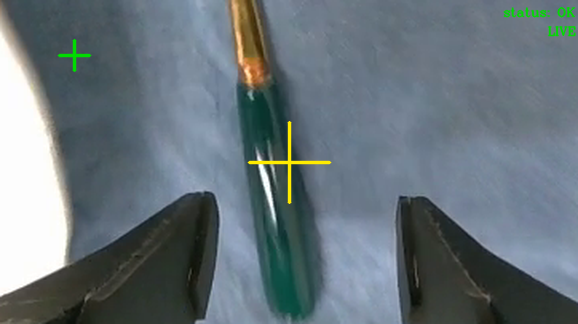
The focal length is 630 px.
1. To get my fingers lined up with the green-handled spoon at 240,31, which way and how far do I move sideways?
1.6 centimetres to the left
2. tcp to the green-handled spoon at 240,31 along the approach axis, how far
3.4 centimetres
